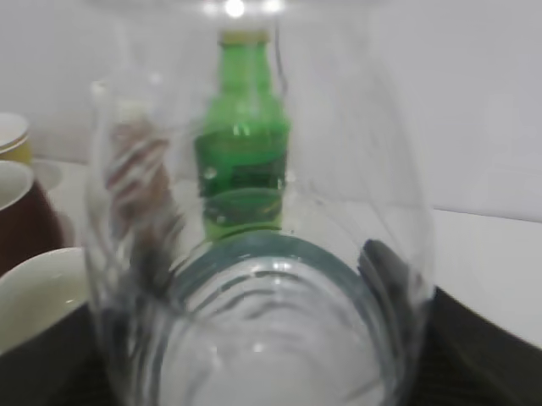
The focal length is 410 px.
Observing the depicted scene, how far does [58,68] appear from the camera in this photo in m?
0.420

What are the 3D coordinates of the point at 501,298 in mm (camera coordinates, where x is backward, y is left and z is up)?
(-329, -180, -87)

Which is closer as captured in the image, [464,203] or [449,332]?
[449,332]

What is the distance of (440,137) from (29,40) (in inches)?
15.99

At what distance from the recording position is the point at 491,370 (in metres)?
0.062

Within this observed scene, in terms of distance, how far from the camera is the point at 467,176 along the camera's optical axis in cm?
40.9

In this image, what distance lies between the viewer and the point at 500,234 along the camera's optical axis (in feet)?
1.267

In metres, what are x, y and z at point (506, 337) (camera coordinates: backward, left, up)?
(-0.073, -0.041, -0.026)

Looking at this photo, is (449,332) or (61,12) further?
(61,12)

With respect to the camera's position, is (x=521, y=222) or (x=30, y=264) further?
(x=521, y=222)

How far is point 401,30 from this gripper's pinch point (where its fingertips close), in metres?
0.282

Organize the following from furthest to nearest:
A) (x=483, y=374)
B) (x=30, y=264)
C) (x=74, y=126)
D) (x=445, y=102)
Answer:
(x=74, y=126)
(x=445, y=102)
(x=30, y=264)
(x=483, y=374)

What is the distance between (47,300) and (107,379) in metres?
0.219

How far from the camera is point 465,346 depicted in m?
0.070

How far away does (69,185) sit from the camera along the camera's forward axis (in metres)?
0.438

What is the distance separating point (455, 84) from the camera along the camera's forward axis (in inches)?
13.94

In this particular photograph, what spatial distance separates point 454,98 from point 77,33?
13.74 inches

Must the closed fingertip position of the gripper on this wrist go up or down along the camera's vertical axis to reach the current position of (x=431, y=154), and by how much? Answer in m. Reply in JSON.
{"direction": "up", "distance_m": 0.058}

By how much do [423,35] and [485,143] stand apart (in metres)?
0.122

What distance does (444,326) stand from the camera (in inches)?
3.01

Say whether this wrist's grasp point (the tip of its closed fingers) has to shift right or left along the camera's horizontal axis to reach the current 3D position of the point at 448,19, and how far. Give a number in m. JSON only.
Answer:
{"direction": "right", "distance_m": 0.135}

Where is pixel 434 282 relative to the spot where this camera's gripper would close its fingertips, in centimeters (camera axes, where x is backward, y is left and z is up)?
(-21.6, -13.1, -5.1)

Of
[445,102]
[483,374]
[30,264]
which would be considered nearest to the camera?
[483,374]

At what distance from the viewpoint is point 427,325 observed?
0.079 metres

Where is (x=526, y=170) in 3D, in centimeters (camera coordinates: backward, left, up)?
(-39.6, -23.9, 1.6)

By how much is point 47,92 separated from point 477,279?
45.2cm

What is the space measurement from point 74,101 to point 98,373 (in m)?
0.429
